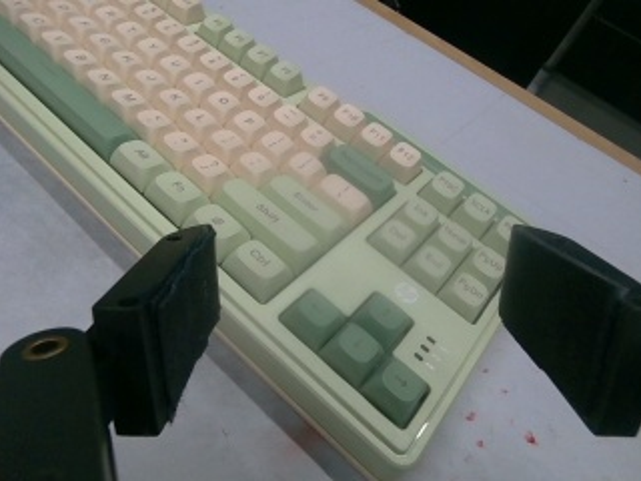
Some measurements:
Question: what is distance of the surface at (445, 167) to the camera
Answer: The depth is 9.5in.

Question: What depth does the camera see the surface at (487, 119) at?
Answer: Roughly 14.6in.

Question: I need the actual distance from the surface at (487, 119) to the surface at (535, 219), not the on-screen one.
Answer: Estimated: 4.7in.

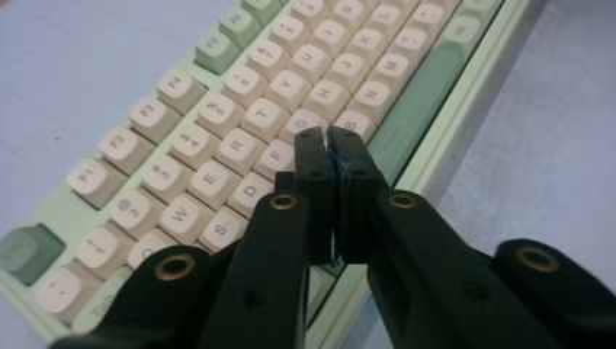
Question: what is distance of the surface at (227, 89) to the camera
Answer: The depth is 5.9in.

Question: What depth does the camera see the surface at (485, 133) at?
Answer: Roughly 6.2in.

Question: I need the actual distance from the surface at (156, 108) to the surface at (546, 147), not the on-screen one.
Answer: Estimated: 7.3in.

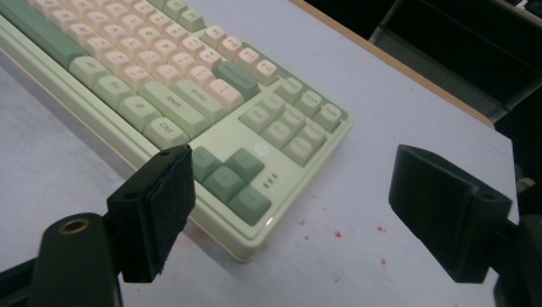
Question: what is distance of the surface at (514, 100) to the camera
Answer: The depth is 53.4in.

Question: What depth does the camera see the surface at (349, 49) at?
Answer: Roughly 16.1in.

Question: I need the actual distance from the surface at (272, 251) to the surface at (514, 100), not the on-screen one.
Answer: Estimated: 67.5in.

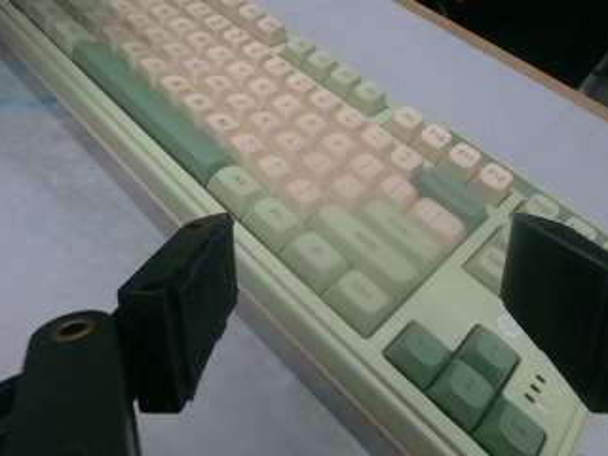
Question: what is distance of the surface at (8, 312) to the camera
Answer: The depth is 6.1in.

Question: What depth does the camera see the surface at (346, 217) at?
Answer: Roughly 6.9in.

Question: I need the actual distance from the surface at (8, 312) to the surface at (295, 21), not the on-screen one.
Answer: Estimated: 12.7in.

